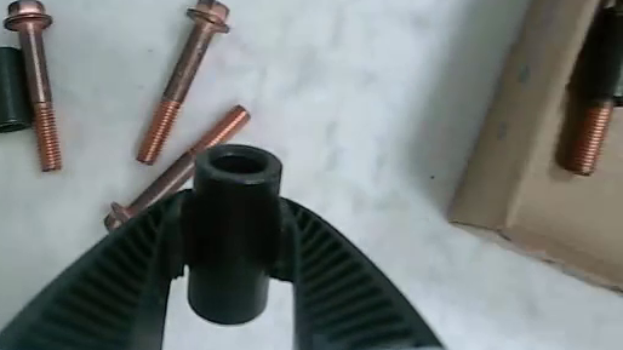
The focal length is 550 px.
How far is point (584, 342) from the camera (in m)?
0.223
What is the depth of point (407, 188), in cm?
23.2
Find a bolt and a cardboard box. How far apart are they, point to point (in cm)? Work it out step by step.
Bolt: at (209, 12), depth ≈ 22.9 cm
Cardboard box: at (563, 217), depth ≈ 22.5 cm
Gap in the image plane ≈ 16.8 cm
Depth gap = 22.9 − 22.5 = 0.4 cm
Distance = √(gap in the image plane² + depth gap²) = √(16.8² + 0.4²) = 16.8 cm
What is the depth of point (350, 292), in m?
0.097
